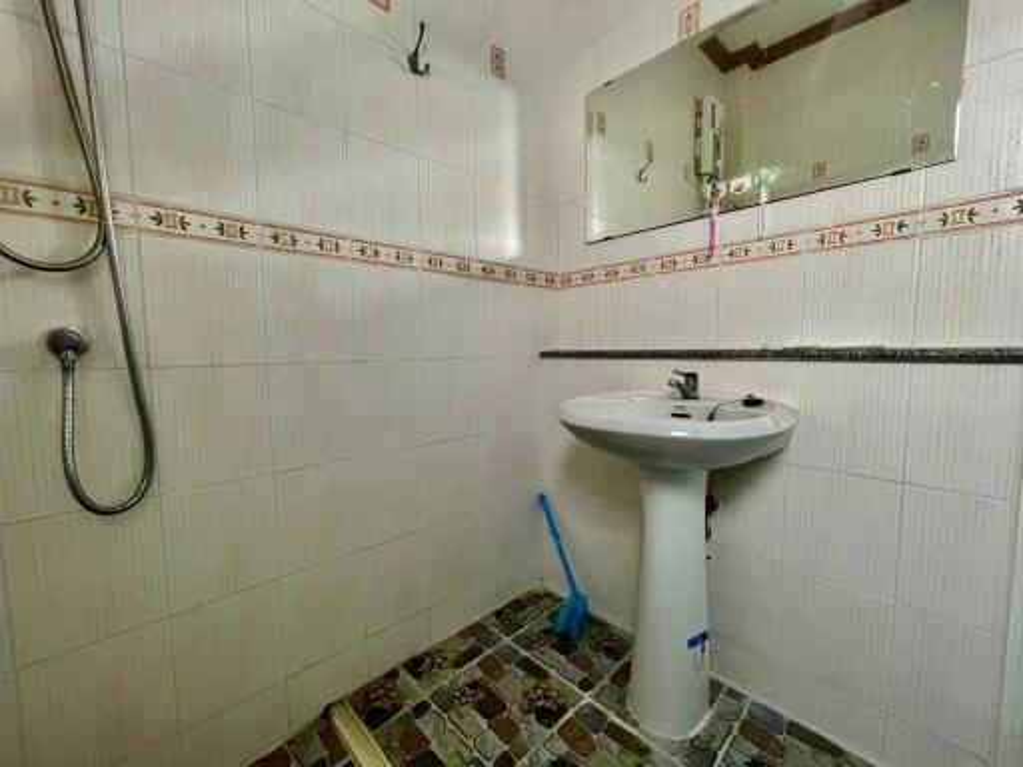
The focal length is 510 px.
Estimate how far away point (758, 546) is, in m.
1.146
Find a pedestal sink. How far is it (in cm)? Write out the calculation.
Position in the image: (676, 528)
Opposite edges: (664, 736), (680, 400)
Size in the image = √((680 - 664)² + (736 - 400)²) = 336 px
Physical size ≈ 69.3 cm
Distance from the camera = focal length × physical size / size in the image = 510 × 69.3 / 336 = 105.2 cm
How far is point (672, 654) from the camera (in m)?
1.056
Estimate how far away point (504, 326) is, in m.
1.445
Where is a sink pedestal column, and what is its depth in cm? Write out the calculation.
Position in the image: (672, 606)
Opposite edges: (668, 738), (676, 470)
Size in the image = √((676 - 668)² + (738 - 470)²) = 268 px
Physical size ≈ 55.6 cm
Distance from the camera = focal length × physical size / size in the image = 510 × 55.6 / 268 = 105.8 cm
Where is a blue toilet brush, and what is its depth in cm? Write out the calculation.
Position in the image: (574, 596)
Opposite edges: (546, 494), (578, 638)
Size in the image = √((578 - 546)² + (638 - 494)²) = 148 px
Physical size ≈ 40.2 cm
Distance from the camera = focal length × physical size / size in the image = 510 × 40.2 / 148 = 138.5 cm
